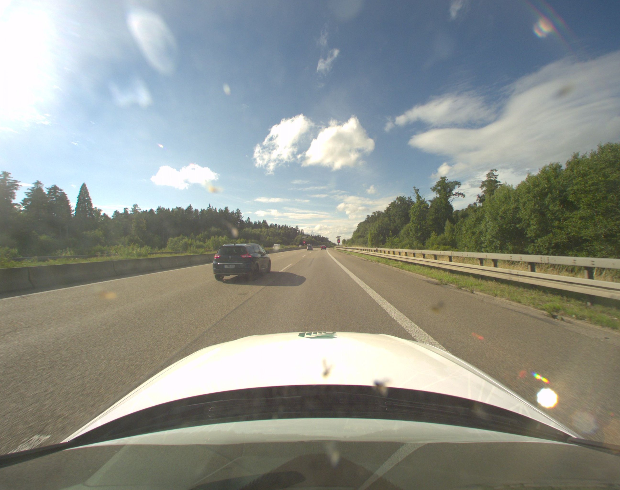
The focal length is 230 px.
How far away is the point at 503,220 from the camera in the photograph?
2383cm

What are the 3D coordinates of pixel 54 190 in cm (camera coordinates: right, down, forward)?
(-8162, -1656, 7299)

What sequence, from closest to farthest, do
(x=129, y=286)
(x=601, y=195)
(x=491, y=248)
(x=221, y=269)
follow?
(x=221, y=269) → (x=129, y=286) → (x=601, y=195) → (x=491, y=248)

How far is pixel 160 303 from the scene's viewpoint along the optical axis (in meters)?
6.29

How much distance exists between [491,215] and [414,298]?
24733mm

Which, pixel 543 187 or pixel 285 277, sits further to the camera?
pixel 543 187

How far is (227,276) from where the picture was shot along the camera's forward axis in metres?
8.18

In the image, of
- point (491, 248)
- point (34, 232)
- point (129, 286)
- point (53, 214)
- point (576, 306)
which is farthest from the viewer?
point (53, 214)

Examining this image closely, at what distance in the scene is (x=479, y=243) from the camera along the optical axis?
27.1m

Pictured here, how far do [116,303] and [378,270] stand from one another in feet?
38.2

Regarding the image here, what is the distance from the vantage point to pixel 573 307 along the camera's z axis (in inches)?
192

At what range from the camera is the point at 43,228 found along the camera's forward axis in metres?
65.4

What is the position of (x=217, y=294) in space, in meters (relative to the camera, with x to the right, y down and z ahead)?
(-3.05, 1.60, 7.33)

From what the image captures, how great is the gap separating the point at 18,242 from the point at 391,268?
73857 mm

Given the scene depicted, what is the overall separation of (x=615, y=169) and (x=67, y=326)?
31.7 meters

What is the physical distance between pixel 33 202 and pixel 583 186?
353ft

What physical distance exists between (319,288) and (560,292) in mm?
6384

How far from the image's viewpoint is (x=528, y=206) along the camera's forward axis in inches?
853

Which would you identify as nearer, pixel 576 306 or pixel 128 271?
pixel 576 306

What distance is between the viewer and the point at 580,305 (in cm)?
500

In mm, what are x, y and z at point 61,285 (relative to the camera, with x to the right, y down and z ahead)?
(-10321, 1680, 9469)

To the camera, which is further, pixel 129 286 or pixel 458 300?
pixel 129 286

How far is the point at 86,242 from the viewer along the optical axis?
225ft
